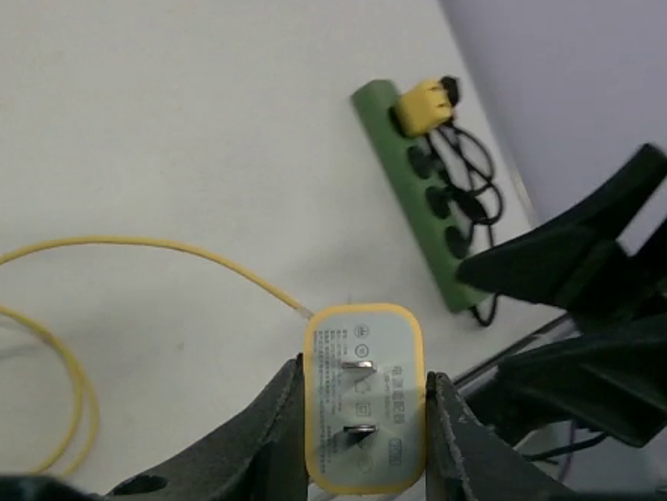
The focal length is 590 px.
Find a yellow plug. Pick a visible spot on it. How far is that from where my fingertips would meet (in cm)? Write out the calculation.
Where the fingertips would meet: pixel (375, 380), depth ≈ 14.9 cm
Yellow plug: pixel (423, 109), depth ≈ 57.4 cm
Ahead = object depth − fingertip depth = 57.4 − 14.9 = 42.5 cm
Right of the fingertips ≈ 2.9 cm
Down from the fingertips ≈ -21.3 cm
Straight-line distance = √(ahead² + right² + down²) = √(42.5² + 2.9² + (-21.3)²) = 47.6 cm
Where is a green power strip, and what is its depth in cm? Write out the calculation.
Position in the image: (409, 169)
Edges: (369, 82), (473, 305)
Size in pixels = √((473 − 369)² + (305 − 82)²) = 246 px
Real size ≈ 24.6 cm
Distance = focal length × real size ÷ size in pixels = 590 × 24.6 ÷ 246 = 59.0 cm
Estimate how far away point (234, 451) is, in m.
0.090
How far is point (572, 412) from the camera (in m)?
0.262
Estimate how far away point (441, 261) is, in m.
0.600
